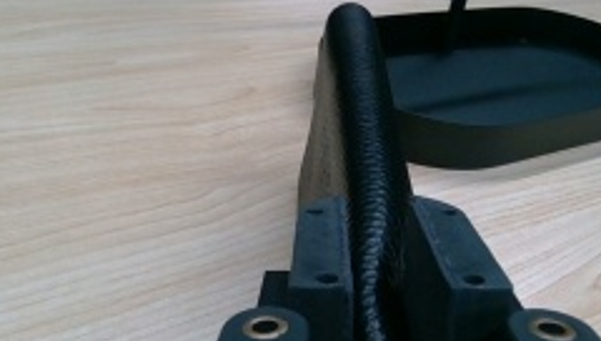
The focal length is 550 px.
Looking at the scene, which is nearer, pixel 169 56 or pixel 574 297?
pixel 574 297

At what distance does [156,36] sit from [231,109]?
11.6 centimetres

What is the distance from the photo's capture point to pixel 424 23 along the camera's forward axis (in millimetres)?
431

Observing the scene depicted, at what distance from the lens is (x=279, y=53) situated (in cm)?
41.2

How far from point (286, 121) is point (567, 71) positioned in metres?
0.265

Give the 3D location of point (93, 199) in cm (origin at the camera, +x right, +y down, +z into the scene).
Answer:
(-9.6, 1.4, 25.6)

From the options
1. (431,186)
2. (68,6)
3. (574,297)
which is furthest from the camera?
(68,6)

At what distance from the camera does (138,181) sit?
27.0 centimetres

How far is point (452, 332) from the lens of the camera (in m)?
0.074

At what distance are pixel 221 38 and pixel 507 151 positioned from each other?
0.227 m

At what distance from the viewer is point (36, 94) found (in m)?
0.328

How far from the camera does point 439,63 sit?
1.417 feet

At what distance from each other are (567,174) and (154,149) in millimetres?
240

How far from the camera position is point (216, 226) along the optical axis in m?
0.250

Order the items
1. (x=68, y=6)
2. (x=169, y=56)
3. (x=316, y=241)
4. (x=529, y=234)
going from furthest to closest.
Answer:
(x=68, y=6)
(x=169, y=56)
(x=529, y=234)
(x=316, y=241)

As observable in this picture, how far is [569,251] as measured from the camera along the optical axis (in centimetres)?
26.2

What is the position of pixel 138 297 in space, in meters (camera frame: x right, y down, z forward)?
(-0.063, 0.050, 0.211)

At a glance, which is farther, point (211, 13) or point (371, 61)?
point (211, 13)

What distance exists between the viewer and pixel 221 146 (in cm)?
30.4

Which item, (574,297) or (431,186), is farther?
(431,186)

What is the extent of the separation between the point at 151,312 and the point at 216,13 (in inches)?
12.48

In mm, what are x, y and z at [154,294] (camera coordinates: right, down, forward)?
(-57, 49, 213)

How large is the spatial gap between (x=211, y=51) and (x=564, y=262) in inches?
10.81
